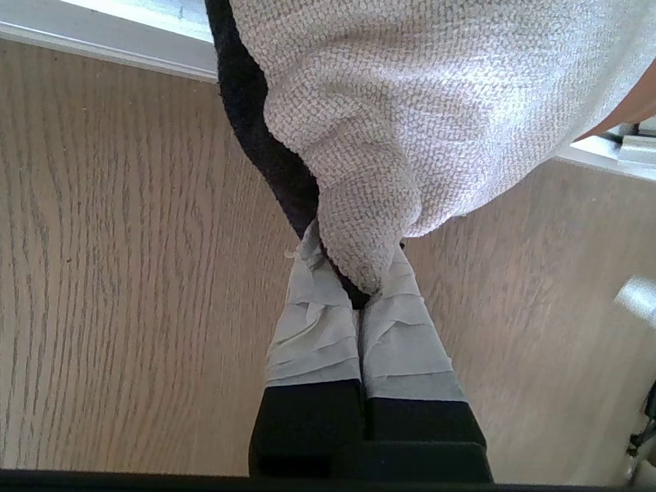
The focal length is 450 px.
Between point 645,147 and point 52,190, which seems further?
point 645,147

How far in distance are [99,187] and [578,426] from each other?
3.964 ft

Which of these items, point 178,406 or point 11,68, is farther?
point 178,406

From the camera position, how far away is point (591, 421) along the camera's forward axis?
116.1 centimetres

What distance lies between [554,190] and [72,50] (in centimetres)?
63.3

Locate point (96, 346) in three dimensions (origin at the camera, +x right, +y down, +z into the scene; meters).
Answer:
(-0.152, 0.066, 0.282)

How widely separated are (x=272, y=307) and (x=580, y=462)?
122.8 centimetres

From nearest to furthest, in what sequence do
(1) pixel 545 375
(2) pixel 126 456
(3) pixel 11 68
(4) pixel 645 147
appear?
(3) pixel 11 68 < (2) pixel 126 456 < (4) pixel 645 147 < (1) pixel 545 375

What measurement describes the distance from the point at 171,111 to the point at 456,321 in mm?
443

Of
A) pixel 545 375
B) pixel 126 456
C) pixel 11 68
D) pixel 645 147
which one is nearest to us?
pixel 11 68

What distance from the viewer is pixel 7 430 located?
258mm

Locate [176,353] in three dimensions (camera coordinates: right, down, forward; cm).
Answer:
(-11.3, 8.0, 32.2)

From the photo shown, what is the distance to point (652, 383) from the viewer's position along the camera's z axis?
148.2 centimetres

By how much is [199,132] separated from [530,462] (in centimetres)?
97.8

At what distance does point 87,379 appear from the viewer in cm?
28.3

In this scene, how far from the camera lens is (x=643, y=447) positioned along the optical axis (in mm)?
1516

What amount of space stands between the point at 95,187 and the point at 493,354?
0.608m

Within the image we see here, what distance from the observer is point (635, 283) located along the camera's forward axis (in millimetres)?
1052

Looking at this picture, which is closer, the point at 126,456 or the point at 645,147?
the point at 126,456

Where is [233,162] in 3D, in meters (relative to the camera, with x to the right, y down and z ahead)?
(-0.068, -0.060, 0.313)

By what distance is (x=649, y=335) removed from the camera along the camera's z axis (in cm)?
127.1

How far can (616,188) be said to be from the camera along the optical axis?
32.04 inches

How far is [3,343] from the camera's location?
0.245 meters
